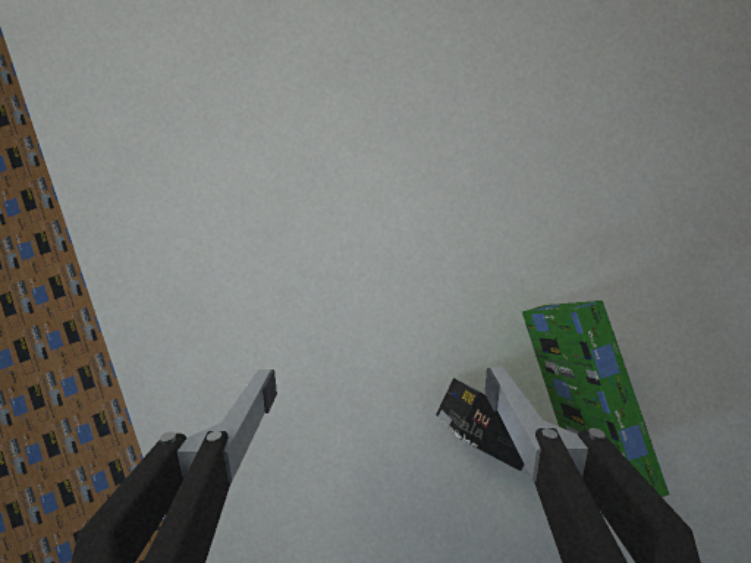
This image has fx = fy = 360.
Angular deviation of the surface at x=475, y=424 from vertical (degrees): 90
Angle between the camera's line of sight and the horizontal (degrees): 83
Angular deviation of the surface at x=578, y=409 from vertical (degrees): 0
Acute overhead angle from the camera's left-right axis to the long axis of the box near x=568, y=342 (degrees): 74
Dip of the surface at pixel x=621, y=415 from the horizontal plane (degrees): 0
